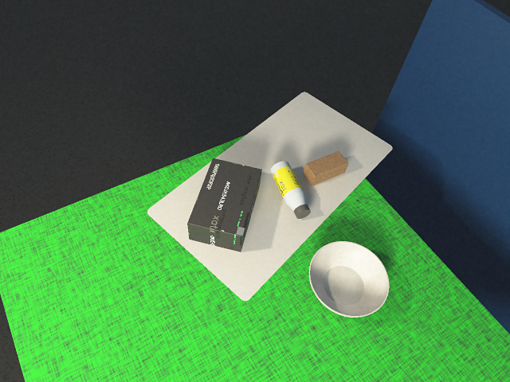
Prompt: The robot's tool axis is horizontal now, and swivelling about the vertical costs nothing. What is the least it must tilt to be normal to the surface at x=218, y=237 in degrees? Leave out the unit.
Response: 0

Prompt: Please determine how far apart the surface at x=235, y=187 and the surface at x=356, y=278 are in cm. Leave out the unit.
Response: 27.6

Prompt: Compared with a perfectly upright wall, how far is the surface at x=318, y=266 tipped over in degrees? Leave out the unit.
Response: 45

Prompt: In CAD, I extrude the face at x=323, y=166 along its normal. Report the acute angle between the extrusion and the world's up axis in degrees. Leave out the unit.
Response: 0

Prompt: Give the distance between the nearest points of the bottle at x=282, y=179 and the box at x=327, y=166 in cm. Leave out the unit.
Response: 2.9

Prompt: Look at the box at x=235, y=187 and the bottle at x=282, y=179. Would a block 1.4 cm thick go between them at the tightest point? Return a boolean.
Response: True

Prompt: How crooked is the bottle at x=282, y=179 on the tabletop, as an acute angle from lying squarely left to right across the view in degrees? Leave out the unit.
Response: 69

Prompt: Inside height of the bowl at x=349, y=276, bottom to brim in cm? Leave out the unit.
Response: 3.5

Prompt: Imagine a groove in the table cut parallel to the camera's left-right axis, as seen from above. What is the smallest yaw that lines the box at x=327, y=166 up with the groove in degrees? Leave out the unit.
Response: 28

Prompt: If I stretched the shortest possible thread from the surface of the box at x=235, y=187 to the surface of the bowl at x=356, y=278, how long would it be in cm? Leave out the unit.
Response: 12.5

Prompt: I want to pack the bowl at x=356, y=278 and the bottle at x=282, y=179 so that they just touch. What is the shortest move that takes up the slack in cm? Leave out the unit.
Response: 8.1

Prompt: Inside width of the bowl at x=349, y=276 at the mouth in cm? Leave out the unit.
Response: 13.5

